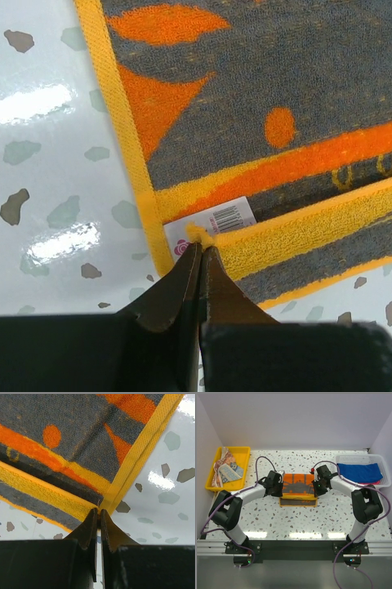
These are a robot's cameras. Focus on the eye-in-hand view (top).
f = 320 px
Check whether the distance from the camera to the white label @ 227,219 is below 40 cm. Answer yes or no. Yes
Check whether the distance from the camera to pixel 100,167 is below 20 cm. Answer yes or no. Yes
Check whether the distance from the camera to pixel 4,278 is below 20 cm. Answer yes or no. Yes
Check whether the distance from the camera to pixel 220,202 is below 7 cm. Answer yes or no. No
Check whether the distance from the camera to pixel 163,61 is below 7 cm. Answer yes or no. No
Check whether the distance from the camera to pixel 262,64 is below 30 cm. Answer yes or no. Yes
